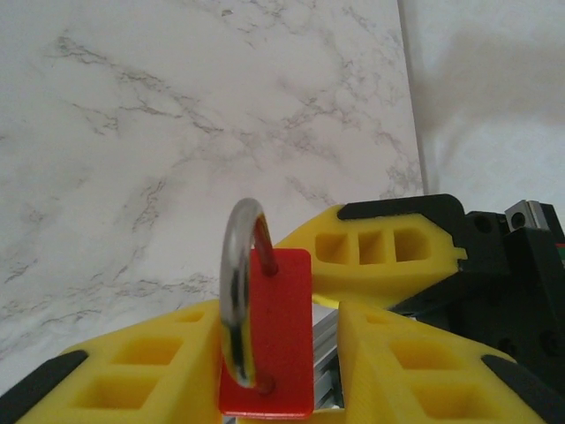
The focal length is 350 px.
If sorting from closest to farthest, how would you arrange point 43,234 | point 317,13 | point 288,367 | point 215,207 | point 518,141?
point 288,367
point 43,234
point 215,207
point 317,13
point 518,141

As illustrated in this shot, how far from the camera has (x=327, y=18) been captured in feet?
1.391

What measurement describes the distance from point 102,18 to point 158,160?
96 mm

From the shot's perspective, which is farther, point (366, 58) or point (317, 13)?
point (366, 58)

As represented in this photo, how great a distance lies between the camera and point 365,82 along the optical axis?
1.603 ft

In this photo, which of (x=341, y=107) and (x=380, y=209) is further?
(x=341, y=107)

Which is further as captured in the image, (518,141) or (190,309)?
(518,141)

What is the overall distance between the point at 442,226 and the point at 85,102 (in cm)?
21.2

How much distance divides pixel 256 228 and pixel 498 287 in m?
0.085

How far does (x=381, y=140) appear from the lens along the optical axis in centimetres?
51.7

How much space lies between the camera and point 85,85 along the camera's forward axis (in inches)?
8.30

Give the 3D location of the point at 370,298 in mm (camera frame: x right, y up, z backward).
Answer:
(28, -28, -110)

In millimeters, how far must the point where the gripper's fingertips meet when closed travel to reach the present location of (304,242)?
25

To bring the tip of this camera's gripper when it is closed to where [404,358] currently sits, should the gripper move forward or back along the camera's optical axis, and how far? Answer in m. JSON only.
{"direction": "back", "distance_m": 0.022}

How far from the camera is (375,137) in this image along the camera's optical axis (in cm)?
50.2

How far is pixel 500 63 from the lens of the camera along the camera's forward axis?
562 millimetres

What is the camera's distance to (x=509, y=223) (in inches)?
4.57

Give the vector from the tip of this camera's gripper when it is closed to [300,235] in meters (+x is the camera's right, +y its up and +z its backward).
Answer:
(0.005, 0.022, -0.016)

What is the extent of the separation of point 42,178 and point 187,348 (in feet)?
0.574

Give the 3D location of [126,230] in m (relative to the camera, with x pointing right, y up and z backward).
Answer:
(-0.101, -0.013, -0.225)

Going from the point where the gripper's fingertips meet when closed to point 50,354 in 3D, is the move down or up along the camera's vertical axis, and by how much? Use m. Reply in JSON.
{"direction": "down", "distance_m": 0.050}

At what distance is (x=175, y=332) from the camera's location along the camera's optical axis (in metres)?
0.073

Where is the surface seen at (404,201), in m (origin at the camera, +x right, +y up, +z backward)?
(0.039, 0.003, -0.110)

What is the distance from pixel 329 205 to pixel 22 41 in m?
0.305

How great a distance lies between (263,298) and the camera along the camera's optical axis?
0.082 metres

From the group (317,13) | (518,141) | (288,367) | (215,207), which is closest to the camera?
(288,367)

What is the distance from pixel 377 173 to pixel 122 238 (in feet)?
1.224
